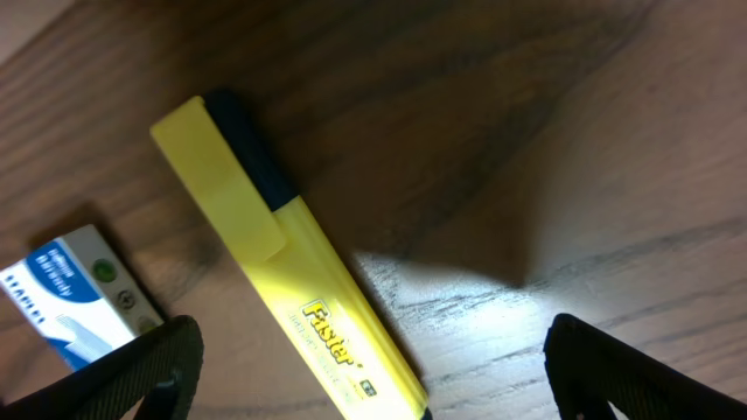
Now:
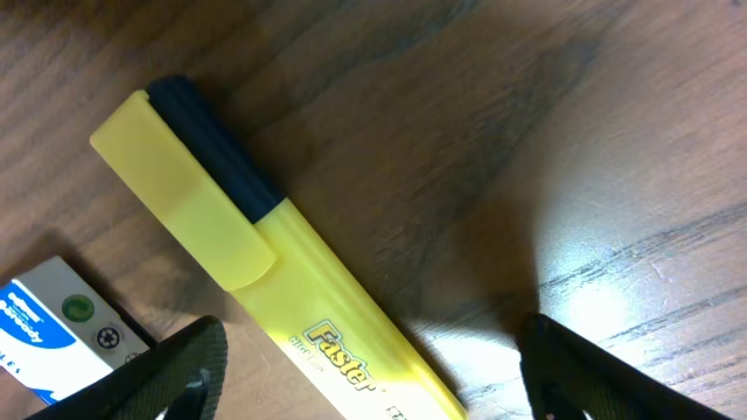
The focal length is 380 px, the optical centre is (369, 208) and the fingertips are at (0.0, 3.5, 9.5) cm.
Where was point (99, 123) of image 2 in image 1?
[158, 117]
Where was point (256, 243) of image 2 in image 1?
[272, 227]
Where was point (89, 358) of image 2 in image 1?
[108, 315]
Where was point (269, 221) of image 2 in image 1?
[284, 211]
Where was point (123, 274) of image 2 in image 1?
[145, 246]
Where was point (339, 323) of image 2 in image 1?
[329, 303]
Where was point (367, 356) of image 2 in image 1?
[350, 334]
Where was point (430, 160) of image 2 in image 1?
[418, 179]
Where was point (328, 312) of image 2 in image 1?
[322, 292]
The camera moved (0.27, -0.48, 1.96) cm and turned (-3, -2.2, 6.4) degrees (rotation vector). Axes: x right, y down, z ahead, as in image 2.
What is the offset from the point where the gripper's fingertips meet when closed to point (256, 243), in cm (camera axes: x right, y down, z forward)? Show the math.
Match in image 1: (272, 227)
Lens distortion: small
With the camera's turn undone = (272, 227) rotated by (3, 2.2, -6.4) degrees = (289, 217)
Disparity in x = 289 - 256 = 33 px
Pixels from centre = 289 - 369 = -80 px
Depth = (focal length * move right - pixels from centre * move ahead) / disparity = (380 * 0.27 - (-80) * 1.96) / 33 = (102.6 - (-156.8)) / 33 = 259.4 / 33 = 7.9 cm
Right of the camera = (x - centre x) * depth / focal length = (256 - 369) * 7.9 / 380 = -2.3 cm
Down from the camera = (y - centre y) * depth / focal length = (243 - 208) * 7.9 / 380 = 0.7 cm
From the fingertips = (right, down, depth) - fingertips = (-2.3, 0.7, 7.9) - (0.0, 3.5, 9.5) = (-2.3, -2.8, -1.6) cm
Between the fingers? no
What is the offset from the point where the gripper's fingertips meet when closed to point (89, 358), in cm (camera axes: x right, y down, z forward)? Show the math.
Match in image 1: (108, 315)
Lens distortion: small
With the camera's turn undone = (108, 315) rotated by (3, 2.2, -6.4) degrees = (144, 318)
Disparity in x = 144 - 89 = 55 px
Pixels from centre = 144 - 369 = -225 px
Depth = (focal length * move right - pixels from centre * move ahead) / disparity = (380 * 0.27 - (-225) * 1.96) / 55 = (102.6 - (-441)) / 55 = 543.6 / 55 = 9.9 cm
Right of the camera = (x - centre x) * depth / focal length = (89 - 369) * 9.9 / 380 = -7.3 cm
Down from the camera = (y - centre y) * depth / focal length = (358 - 208) * 9.9 / 380 = 3.9 cm
From the fingertips = (right, down, depth) - fingertips = (-7.3, 3.9, 9.9) - (0.0, 3.5, 9.5) = (-7.3, 0.4, 0.4) cm
Between the fingers? no
